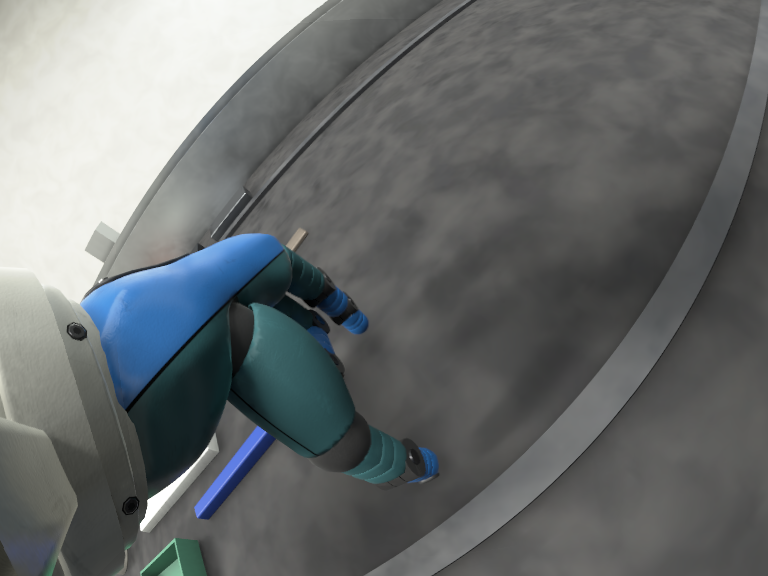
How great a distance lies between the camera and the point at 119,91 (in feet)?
9.29

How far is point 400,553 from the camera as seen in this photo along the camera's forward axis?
141 mm

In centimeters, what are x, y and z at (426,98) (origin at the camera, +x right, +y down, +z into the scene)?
(5.2, -23.0, 37.1)

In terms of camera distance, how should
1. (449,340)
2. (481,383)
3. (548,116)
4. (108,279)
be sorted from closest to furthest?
(108,279) → (481,383) → (449,340) → (548,116)

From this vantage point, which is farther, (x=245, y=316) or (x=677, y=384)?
(x=677, y=384)

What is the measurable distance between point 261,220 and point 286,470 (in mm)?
363

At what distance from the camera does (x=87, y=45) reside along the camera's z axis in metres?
2.27

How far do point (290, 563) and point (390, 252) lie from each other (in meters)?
0.25

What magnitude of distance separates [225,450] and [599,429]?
0.999 feet

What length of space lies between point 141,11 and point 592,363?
5.09m

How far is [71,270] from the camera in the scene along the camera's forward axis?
11.402 feet

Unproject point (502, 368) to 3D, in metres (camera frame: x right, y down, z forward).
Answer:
(0.063, 0.043, 0.172)

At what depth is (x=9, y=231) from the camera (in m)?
2.65

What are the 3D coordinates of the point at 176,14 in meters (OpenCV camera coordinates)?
(-2.534, -3.339, 2.684)

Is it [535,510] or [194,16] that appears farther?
[194,16]

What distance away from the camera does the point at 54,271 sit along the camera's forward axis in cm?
331.6

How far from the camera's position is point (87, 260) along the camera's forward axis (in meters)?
3.57

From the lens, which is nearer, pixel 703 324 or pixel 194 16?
pixel 703 324

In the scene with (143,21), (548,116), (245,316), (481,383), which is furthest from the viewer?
(143,21)

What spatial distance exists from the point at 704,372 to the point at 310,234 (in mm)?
357

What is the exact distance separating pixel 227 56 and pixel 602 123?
4.70 metres

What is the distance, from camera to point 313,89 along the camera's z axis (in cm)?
61.7

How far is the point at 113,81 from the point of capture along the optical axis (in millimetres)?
2721
